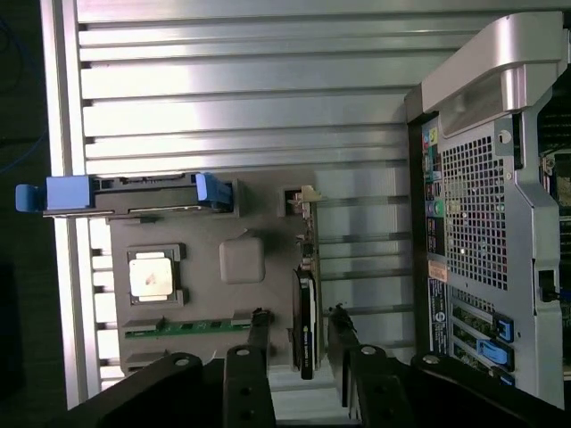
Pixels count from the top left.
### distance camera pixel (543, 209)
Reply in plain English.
Judging by eye, pixel (543, 209) is 8.3 inches from the camera.

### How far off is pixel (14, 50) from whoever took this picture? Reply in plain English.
The distance between the lens and pixel (14, 50) is 47.6 inches.

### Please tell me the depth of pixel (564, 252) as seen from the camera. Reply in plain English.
Judging by eye, pixel (564, 252) is 14.4 inches from the camera.

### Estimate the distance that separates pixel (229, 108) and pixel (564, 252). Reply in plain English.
A straight line from pixel (229, 108) to pixel (564, 252) would be 15.2 inches long.

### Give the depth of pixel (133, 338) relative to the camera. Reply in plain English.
Pixel (133, 338) sits 13.6 inches from the camera.

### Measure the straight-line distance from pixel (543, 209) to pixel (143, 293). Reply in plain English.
The 3D distance between pixel (543, 209) and pixel (143, 293) comes to 13.5 inches.

